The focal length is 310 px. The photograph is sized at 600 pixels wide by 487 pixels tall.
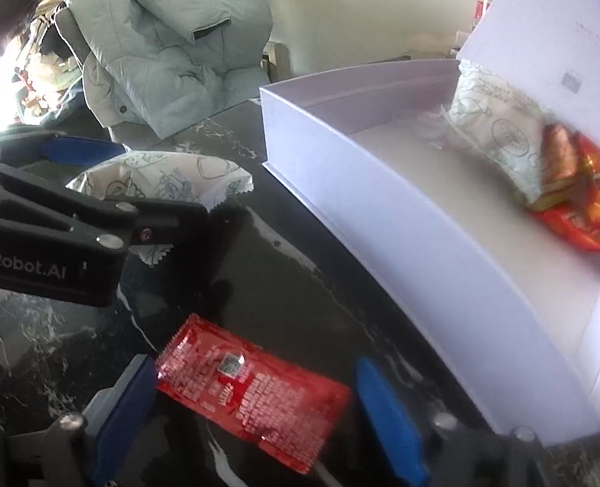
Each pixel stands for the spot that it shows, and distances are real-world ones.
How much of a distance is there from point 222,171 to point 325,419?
13.2cm

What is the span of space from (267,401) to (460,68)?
0.895 feet

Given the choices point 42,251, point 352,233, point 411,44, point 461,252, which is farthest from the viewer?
point 411,44

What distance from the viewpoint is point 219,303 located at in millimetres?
141

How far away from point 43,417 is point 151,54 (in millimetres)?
673

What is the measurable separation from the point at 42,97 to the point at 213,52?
1651 mm

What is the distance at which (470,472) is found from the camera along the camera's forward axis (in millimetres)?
51

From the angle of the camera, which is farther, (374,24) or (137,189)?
(374,24)

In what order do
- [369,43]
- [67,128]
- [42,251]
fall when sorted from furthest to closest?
[67,128]
[369,43]
[42,251]

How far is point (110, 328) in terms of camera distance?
0.428 feet

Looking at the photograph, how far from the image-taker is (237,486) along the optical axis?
8.9 cm

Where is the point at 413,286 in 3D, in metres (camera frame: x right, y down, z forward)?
(0.049, 0.017, 0.125)

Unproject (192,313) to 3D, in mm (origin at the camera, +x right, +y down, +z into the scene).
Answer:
(-50, 33, 137)

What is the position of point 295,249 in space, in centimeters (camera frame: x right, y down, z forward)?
(-0.2, 0.3, 16.1)

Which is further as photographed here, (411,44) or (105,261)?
(411,44)

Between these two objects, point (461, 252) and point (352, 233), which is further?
point (352, 233)

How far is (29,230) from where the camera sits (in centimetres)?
5.6

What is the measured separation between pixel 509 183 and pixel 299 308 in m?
0.166

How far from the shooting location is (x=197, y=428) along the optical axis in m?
0.104

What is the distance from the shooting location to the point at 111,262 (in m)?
0.070

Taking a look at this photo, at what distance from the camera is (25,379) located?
0.349ft

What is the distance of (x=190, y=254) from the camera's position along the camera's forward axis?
16.1 centimetres

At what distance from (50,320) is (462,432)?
202 mm
